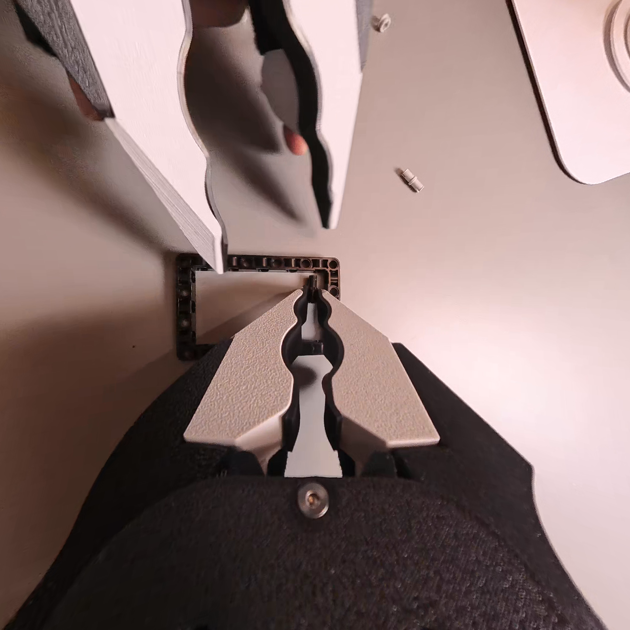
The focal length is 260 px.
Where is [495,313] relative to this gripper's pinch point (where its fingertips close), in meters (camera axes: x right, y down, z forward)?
(0.125, 0.013, 0.031)

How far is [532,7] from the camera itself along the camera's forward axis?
7.40 inches

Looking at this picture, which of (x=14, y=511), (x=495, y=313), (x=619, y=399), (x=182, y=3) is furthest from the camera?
(x=619, y=399)

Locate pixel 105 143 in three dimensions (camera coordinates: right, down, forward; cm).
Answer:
(-10.9, -8.9, 13.8)

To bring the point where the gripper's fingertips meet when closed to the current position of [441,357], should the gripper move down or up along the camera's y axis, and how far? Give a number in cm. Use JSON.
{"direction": "down", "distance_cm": 4.3}

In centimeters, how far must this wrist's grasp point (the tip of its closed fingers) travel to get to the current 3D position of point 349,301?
2.4

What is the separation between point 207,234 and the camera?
0.104 meters

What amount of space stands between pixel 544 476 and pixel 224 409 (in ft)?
0.790

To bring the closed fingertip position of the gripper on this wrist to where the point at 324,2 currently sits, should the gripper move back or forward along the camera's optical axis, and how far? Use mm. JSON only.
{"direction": "back", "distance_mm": 69}

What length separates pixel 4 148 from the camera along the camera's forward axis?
0.424ft

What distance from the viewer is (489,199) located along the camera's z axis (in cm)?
18.3

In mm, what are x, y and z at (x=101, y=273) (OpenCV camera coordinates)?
(-110, -22, 137)

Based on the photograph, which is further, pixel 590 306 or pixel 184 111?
pixel 590 306

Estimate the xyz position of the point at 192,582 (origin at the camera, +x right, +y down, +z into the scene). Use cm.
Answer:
(-1.9, 4.1, 4.0)

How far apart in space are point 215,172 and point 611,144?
0.953 ft

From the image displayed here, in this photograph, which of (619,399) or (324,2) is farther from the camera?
(619,399)

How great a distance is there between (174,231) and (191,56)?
0.322 feet

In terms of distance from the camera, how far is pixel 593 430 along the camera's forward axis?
0.199 meters

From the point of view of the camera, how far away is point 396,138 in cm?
17.0

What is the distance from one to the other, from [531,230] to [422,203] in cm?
8.7

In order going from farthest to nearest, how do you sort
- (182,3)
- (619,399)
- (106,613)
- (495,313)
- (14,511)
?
(619,399)
(495,313)
(14,511)
(182,3)
(106,613)

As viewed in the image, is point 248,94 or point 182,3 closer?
point 182,3

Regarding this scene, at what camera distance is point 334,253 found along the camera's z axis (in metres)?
0.162

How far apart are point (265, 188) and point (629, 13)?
0.310m

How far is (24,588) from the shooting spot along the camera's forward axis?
0.128 m

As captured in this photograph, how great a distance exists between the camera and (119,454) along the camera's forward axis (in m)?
0.060
